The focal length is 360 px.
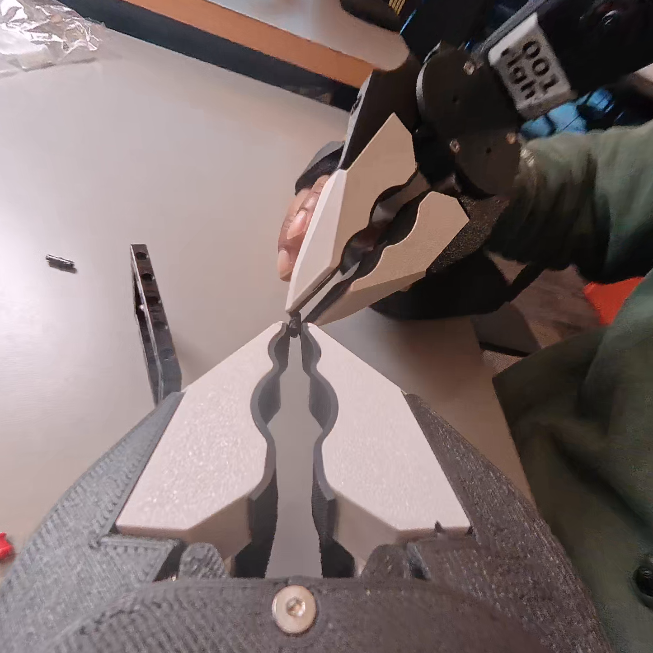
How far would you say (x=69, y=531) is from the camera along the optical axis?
0.184 feet

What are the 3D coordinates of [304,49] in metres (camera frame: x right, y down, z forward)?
(-0.038, -0.380, 0.552)

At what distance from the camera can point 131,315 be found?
224 millimetres

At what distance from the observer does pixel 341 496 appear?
0.067 meters

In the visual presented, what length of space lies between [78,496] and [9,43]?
0.516 m

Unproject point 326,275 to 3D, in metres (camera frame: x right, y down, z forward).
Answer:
(-0.002, -0.019, 0.157)

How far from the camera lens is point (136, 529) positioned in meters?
0.058

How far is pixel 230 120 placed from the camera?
455 millimetres

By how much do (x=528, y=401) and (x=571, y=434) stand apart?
2.52 inches

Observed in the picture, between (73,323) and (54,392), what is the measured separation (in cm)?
4.8

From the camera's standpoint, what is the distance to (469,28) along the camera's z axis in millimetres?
915

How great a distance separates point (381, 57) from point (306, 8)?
0.644ft

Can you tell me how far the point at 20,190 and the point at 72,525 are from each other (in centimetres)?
30.6

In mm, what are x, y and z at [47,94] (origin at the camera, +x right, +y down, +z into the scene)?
(-278, -224, 360)

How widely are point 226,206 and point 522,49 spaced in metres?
0.237

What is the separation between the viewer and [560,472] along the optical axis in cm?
27.9

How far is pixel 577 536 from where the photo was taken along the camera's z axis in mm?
244

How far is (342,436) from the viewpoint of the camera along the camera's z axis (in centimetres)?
8.1
